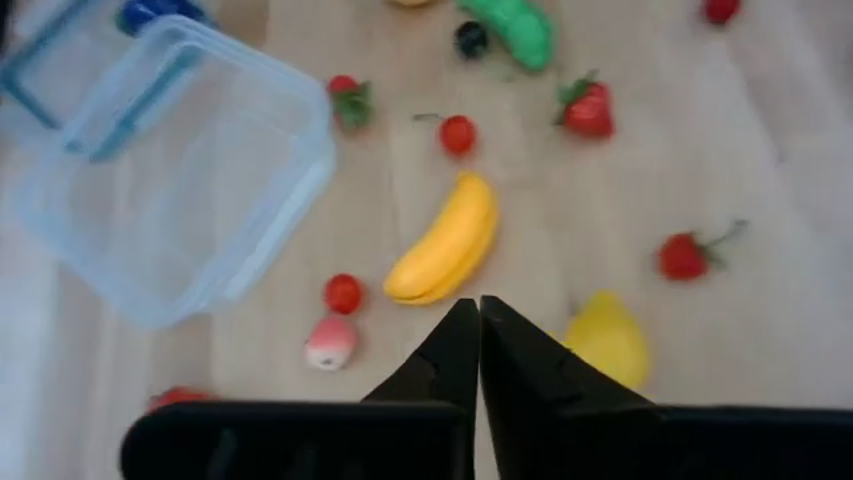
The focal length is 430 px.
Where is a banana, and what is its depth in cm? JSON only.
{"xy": [447, 244], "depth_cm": 24.8}
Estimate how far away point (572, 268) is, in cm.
26.0
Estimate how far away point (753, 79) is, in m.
0.27
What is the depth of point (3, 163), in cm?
37.9
